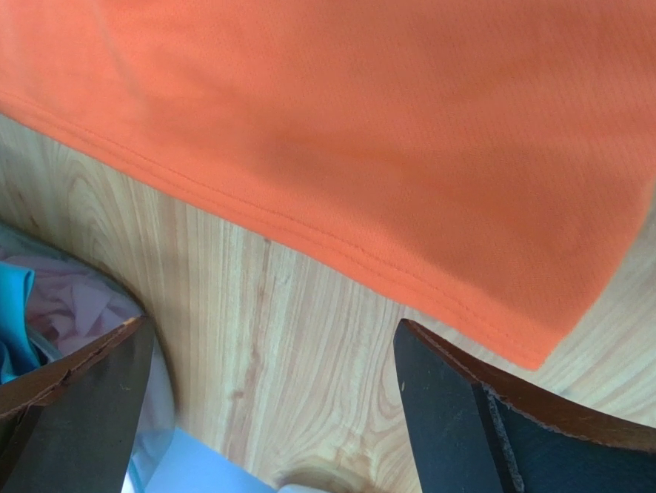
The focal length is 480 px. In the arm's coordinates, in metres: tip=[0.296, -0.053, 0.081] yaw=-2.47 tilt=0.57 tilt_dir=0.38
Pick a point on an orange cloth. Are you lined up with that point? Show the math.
Orange cloth: pixel (435, 138)
Where the gripper would land: (358, 230)
Error right in the image ≈ 0.020 m
Error up in the image ≈ 0.043 m
Image right, in the arm's axes = (cos(yaw), sin(yaw)) = (cos(-2.47), sin(-2.47)) = (-0.783, -0.622)
Image up, in the arm's axes = (-sin(yaw), cos(yaw)) = (0.622, -0.783)
Move = error right × image right + error up × image up = 0.020 × (-0.783, -0.622) + 0.043 × (0.622, -0.783) = (0.011, -0.046) m
Target = tip + move = (0.296, -0.053) + (0.011, -0.046) = (0.307, -0.099) m
Length of the move = √(0.011² + (-0.046)²) = 0.047 m
Lined up (within 0.02 m)? 0.047 ≥ 0.02, so no
